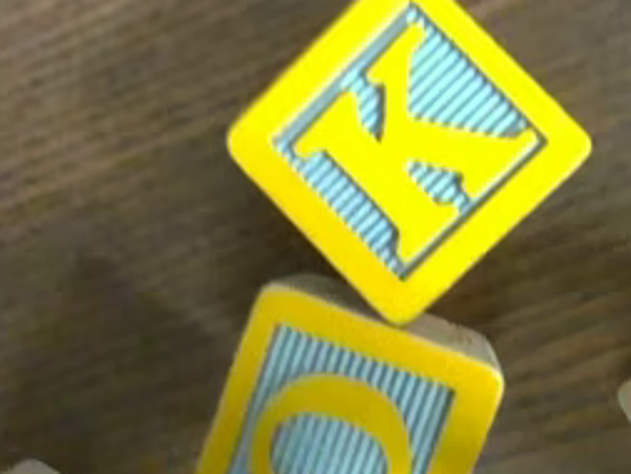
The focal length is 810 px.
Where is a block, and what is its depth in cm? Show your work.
Position in the image: (407, 140)
Edge pixels: (309, 50), (498, 239)
Size in the image = sqrt((498 - 309)^2 + (239 - 50)^2) = 267 px
True size: about 3.0 cm
Distance = focal length * true size / size in the image = 810 * 3.0 / 267 = 9.1 cm
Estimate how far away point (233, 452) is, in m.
0.10
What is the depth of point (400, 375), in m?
0.09
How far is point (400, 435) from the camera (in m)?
0.09
